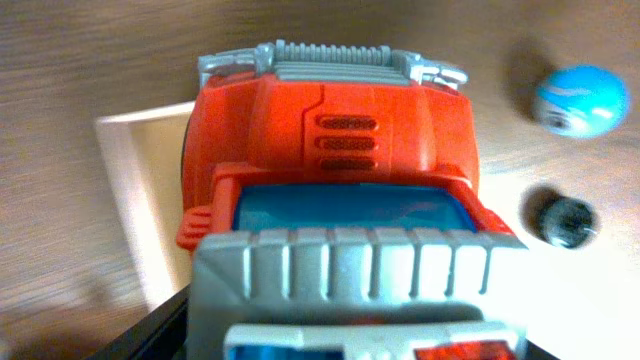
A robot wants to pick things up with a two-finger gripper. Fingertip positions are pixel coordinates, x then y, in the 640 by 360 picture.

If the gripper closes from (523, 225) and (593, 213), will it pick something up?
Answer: Yes

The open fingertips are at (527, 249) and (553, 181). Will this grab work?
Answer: No

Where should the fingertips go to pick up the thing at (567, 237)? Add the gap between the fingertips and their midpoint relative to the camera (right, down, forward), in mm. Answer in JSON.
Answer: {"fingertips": [[547, 254], [571, 187]], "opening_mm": 72, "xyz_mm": [240, 40, 325]}

